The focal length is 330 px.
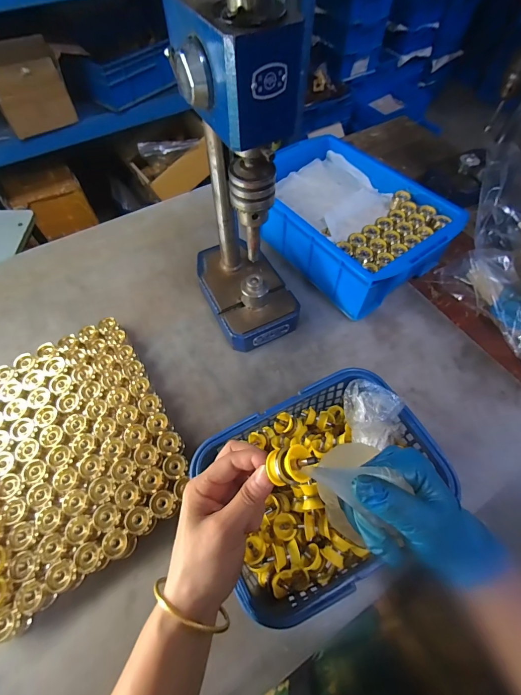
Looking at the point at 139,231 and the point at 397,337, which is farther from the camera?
the point at 139,231

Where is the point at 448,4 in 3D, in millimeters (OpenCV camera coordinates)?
(876, -1601, 1522)

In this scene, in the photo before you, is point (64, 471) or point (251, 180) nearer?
point (251, 180)

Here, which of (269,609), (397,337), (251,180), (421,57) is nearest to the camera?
(269,609)

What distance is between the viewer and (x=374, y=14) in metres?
1.33

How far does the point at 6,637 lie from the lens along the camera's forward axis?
33.3cm

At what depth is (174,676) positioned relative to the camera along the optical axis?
8.76 inches

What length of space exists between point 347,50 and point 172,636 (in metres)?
1.92

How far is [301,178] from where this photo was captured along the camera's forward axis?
641mm

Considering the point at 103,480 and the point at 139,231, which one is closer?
the point at 103,480

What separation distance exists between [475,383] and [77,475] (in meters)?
0.58

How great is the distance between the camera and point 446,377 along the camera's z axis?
50.8cm

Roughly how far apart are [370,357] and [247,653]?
408mm

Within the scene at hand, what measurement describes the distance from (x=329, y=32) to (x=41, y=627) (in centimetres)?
201.0

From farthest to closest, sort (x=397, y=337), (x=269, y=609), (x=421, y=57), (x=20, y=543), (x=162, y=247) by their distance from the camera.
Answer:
(x=421, y=57)
(x=162, y=247)
(x=397, y=337)
(x=20, y=543)
(x=269, y=609)

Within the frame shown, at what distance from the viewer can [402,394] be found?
496 mm

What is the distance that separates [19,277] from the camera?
0.59m

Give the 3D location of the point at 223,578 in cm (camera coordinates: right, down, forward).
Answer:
(-2.8, 17.0, 24.0)

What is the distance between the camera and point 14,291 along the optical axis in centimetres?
57.8

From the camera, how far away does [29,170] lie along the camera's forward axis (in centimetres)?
114.8

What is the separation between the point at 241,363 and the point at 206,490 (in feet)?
0.94

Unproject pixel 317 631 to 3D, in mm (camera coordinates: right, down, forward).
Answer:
(65, 322, 370)

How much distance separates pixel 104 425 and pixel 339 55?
1777 mm
